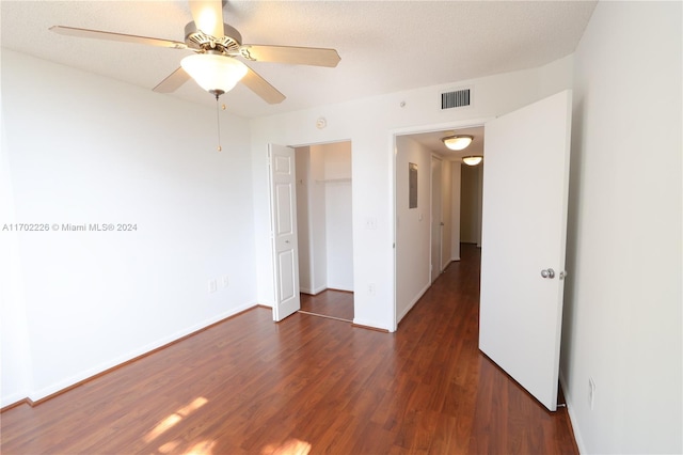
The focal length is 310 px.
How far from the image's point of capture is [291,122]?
358 centimetres

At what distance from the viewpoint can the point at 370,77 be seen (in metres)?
2.56

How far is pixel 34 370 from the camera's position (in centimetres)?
220

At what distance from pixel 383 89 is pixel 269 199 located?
1.65m

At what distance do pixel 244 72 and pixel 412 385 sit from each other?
7.61 ft

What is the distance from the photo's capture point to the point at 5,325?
2.13 meters

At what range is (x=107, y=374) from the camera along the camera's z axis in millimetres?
2529

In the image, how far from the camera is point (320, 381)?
2.38m

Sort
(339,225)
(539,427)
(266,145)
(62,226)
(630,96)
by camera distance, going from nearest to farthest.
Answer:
1. (630,96)
2. (539,427)
3. (62,226)
4. (266,145)
5. (339,225)

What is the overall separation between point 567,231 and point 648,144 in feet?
3.89

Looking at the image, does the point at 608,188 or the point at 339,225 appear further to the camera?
the point at 339,225

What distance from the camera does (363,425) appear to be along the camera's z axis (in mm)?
1909

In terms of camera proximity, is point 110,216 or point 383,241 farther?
point 383,241

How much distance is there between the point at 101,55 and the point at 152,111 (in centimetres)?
72

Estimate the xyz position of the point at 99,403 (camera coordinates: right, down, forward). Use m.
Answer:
(-1.71, 1.24, 2.18)

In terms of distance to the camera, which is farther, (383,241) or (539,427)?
(383,241)

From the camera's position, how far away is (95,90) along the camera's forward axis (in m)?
2.45

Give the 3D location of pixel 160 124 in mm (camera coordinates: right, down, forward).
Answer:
(-1711, -974, 2916)

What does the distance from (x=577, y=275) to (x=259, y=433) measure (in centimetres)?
217

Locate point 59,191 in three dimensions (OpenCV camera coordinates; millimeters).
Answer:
(-2089, -265, 2281)

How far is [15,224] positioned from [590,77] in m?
3.73

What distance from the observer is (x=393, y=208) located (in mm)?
3092

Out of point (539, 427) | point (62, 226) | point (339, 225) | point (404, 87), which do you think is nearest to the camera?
point (539, 427)
